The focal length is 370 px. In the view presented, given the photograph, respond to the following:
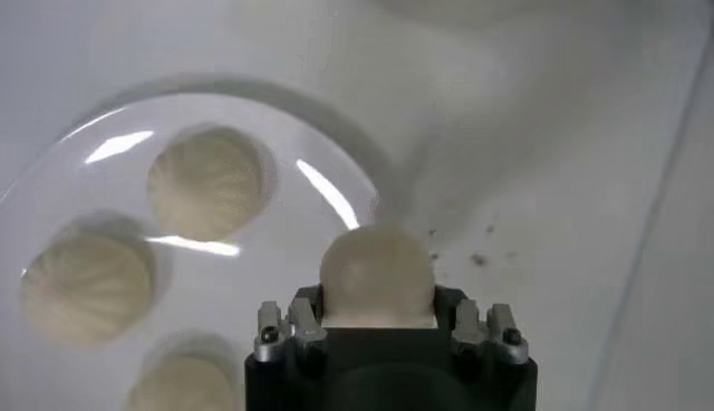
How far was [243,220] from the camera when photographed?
327 millimetres

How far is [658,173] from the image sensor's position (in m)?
0.382

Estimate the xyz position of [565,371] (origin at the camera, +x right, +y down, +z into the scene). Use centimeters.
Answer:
(21.3, 17.1, 37.9)

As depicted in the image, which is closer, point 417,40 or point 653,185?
point 417,40

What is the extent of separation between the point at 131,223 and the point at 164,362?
0.414ft

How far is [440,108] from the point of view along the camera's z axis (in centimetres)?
35.1

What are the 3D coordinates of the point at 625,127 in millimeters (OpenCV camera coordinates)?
(276, -83, 378)

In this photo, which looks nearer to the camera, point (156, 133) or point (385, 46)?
point (156, 133)

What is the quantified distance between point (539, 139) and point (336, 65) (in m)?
0.214

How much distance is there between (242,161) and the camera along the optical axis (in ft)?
1.039

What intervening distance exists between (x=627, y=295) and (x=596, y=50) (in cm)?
25.7

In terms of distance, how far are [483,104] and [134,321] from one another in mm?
379

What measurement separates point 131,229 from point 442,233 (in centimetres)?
28.2

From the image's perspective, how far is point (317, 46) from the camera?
0.332 meters

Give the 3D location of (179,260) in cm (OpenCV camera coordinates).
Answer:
(-16.1, 4.7, 32.2)

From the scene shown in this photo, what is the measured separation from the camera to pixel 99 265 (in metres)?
0.305

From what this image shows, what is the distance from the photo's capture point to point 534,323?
1.227 ft

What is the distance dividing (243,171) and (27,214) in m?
0.173

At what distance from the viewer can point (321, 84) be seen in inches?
13.16

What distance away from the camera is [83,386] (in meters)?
0.314

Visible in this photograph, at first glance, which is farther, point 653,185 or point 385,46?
point 653,185
